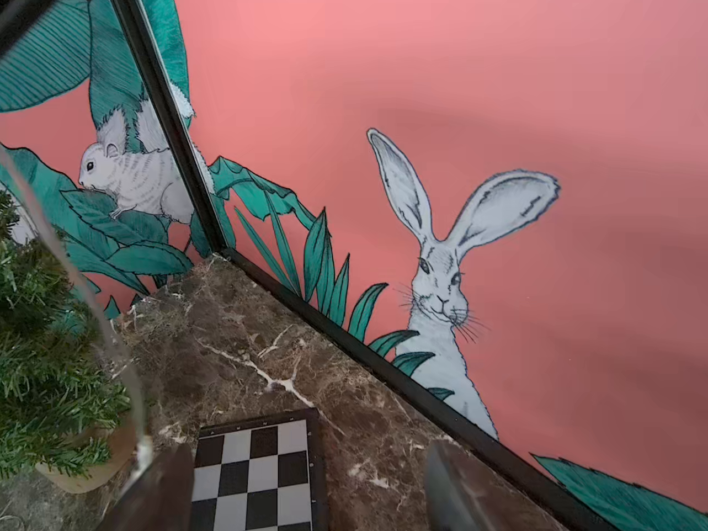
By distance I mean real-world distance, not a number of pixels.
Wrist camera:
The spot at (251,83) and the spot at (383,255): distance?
Around 25.5cm.

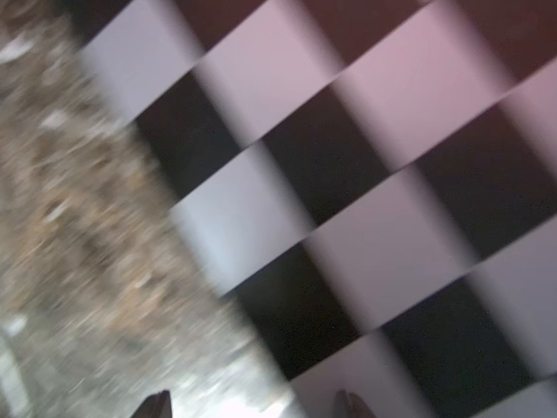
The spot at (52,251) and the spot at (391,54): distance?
Around 15.8cm.

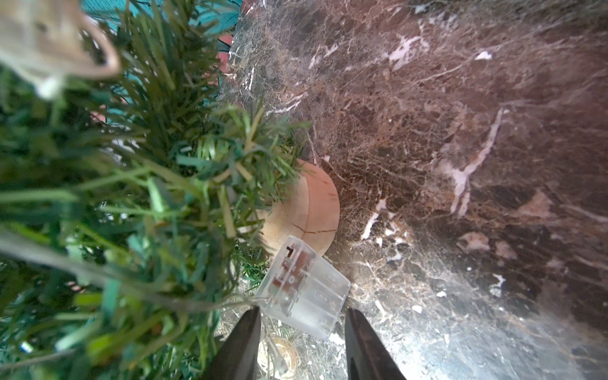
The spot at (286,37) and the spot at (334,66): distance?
Around 12.6cm.

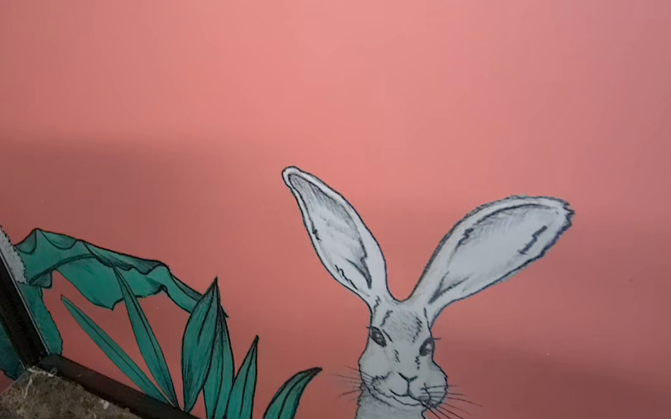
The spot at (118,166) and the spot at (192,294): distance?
Around 13.2cm.

